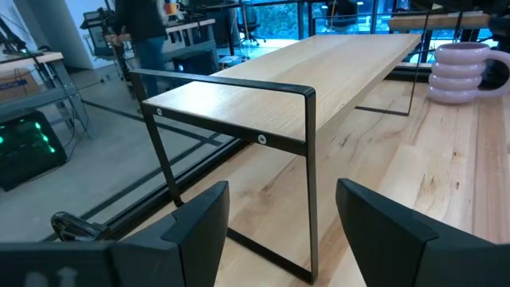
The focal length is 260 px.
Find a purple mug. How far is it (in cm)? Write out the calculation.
Pixel: (460, 57)
Endpoints: (468, 42), (468, 101)
Span in pixels = 101 - 42 = 59 px
True span: about 11.8 cm
Distance from the camera = focal length * true span / span in pixels = 260 * 11.8 / 59 = 52.0 cm
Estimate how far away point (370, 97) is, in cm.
59.2
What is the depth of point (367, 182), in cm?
34.4
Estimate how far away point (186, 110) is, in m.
0.234
